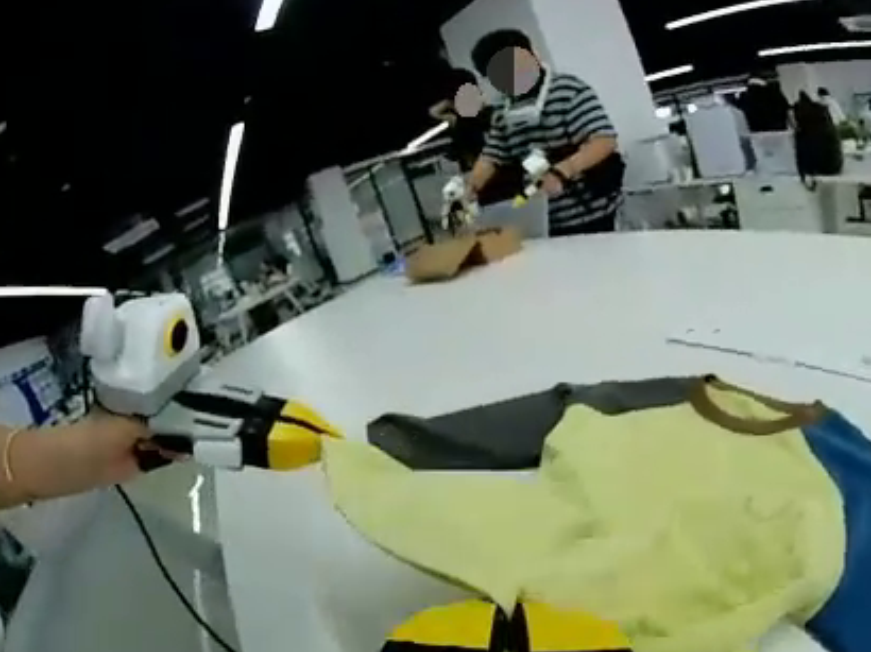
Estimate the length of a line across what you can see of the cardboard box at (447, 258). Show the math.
Real size ≈ 39.7 cm
Edge pixels: (406, 272), (522, 236)
Size in the image = √((522 - 406)² + (272 - 236)²) = 121 px
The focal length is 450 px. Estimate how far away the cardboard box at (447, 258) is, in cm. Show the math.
Distance from the camera = focal length · real size / size in the image = 450 · 39.7 / 121 = 147.6 cm
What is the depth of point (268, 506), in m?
0.475
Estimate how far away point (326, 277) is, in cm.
530.7
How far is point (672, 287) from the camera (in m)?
0.705
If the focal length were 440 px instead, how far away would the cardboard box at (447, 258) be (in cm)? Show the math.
Distance from the camera = focal length · real size / size in the image = 440 · 39.7 / 121 = 144.4 cm
